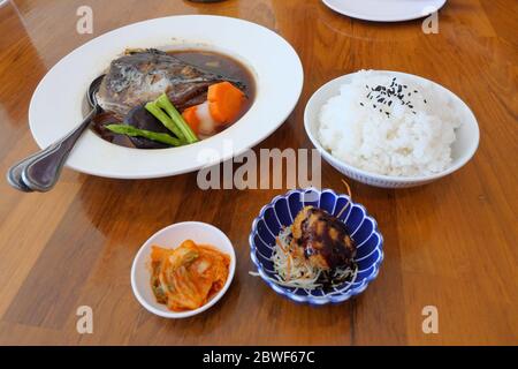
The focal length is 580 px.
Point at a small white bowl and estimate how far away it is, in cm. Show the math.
Pixel: (391, 181)
Edges: (304, 126), (477, 147)
Span in the image = sqrt((477 - 304)^2 + (147 - 126)^2) = 174 px
Actual span ≈ 13.5 cm
Distance from the camera = focal length * actual span / span in the image = 580 * 13.5 / 174 = 45.0 cm
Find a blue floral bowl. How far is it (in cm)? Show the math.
Pixel: (335, 208)
Edges: (252, 226), (382, 257)
Span in the image = sqrt((382 - 252)^2 + (257 - 226)^2) = 134 px
Actual span ≈ 9.6 cm
Distance from the camera = focal length * actual span / span in the image = 580 * 9.6 / 134 = 41.6 cm
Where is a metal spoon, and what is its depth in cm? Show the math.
Pixel: (52, 155)
Edges: (21, 189), (103, 75)
Span in the image = sqrt((103 - 21)^2 + (189 - 75)^2) = 140 px
Actual span ≈ 10.6 cm
Distance from the camera = focal length * actual span / span in the image = 580 * 10.6 / 140 = 43.9 cm
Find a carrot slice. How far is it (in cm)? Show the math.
Pixel: (225, 102)
Edges: (223, 82), (226, 123)
Span in the image = sqrt((226 - 223)^2 + (123 - 82)^2) = 41 px
Actual span ≈ 3.7 cm
Distance from the camera = focal length * actual span / span in the image = 580 * 3.7 / 41 = 52.3 cm
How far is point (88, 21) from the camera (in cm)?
69.0
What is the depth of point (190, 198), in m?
0.47
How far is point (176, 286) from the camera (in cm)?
39.1
